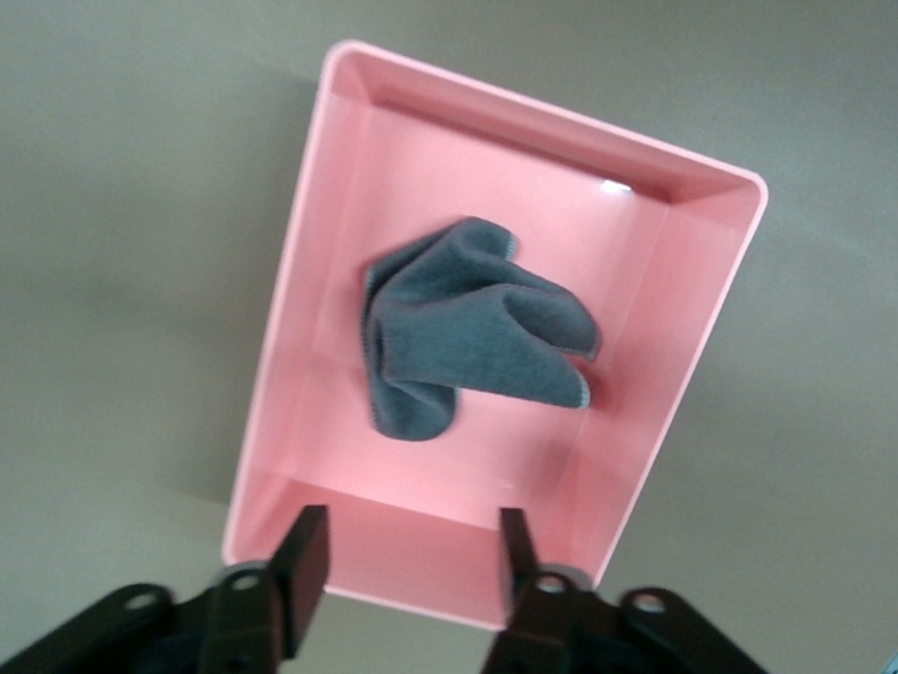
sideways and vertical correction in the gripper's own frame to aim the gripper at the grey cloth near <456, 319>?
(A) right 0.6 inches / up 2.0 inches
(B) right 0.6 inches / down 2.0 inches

(A)

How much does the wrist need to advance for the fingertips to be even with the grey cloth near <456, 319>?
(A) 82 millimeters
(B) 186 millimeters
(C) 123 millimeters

(B)

